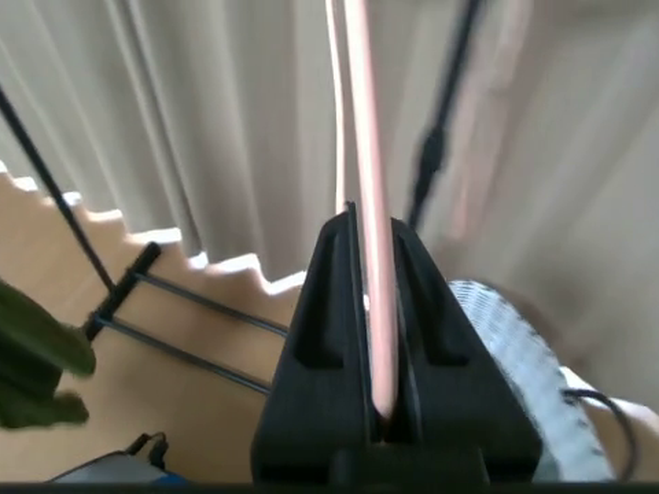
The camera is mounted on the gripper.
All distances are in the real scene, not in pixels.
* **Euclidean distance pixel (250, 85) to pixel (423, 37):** 32 cm
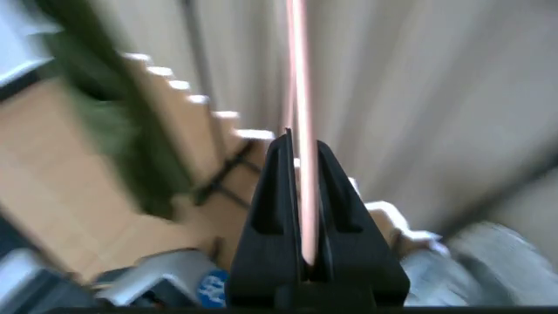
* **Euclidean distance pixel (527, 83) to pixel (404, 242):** 71 cm
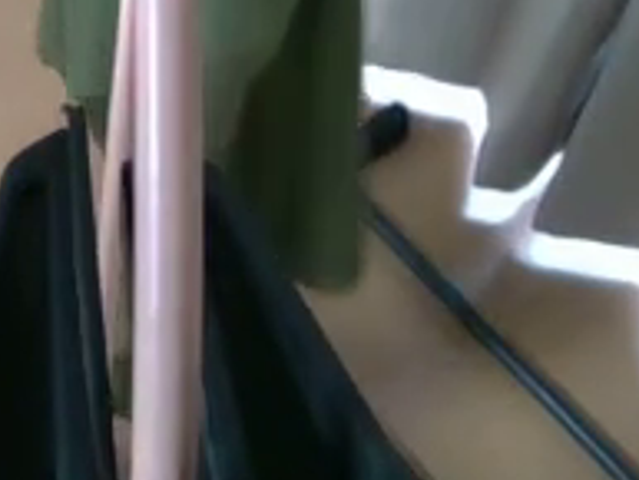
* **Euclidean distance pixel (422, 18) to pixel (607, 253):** 31 cm
